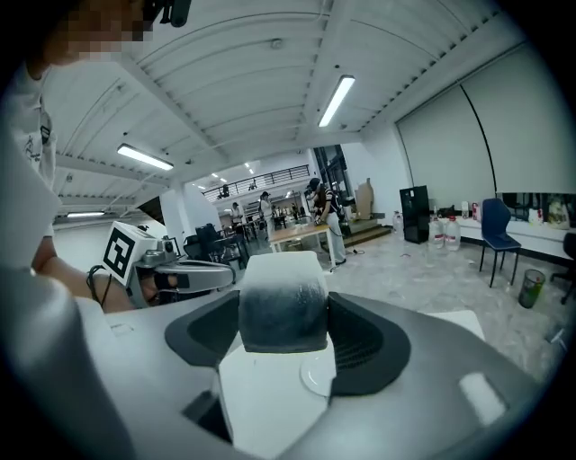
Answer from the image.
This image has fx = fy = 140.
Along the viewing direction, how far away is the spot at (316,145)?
3.38 m
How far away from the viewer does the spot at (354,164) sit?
4.29 m
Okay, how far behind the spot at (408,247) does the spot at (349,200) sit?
3.06 m
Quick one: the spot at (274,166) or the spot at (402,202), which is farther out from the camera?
The spot at (274,166)
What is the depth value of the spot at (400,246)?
2.18 m
